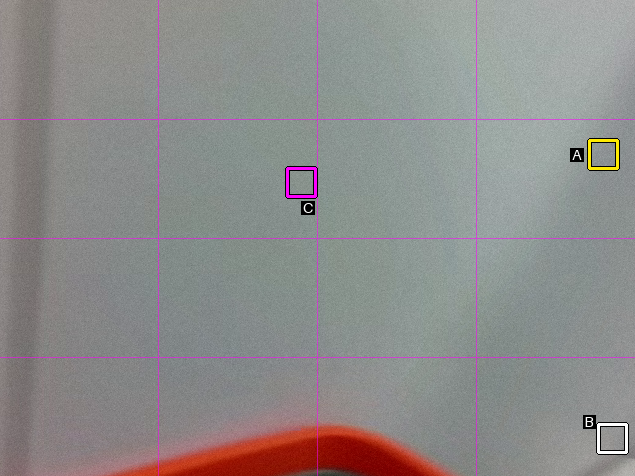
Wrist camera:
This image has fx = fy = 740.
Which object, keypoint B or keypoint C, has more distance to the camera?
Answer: Keypoint B.
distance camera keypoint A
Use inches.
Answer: 23.5 in.
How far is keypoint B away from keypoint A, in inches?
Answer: 13.4 in.
